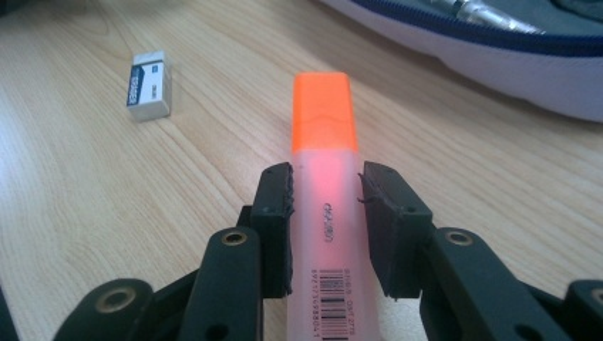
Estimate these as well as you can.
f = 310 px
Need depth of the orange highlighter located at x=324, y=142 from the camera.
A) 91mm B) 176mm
A
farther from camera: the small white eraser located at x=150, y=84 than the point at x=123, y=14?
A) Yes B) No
B
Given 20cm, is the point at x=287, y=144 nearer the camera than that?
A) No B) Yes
B
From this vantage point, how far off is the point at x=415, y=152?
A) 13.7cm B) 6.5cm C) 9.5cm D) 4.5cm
A
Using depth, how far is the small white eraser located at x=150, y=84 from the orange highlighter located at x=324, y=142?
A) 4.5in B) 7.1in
A
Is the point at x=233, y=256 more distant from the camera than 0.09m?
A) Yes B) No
B
